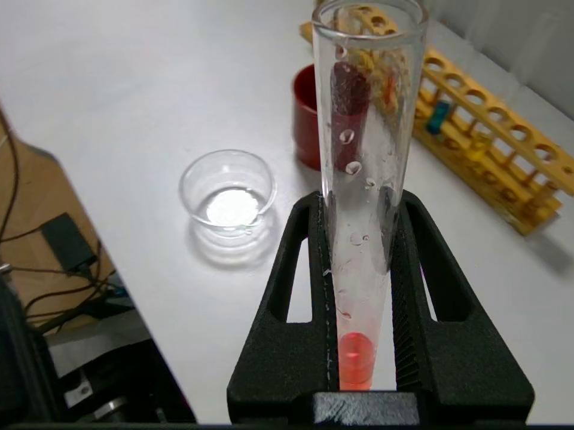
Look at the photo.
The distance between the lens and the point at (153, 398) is 80.6 centimeters.
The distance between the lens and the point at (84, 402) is 78.9 centimeters.
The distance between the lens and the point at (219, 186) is 41.8 centimeters.
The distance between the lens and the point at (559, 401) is 30.7 centimeters.
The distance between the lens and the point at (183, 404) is 78.2 centimeters.
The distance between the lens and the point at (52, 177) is 142.7 centimeters.
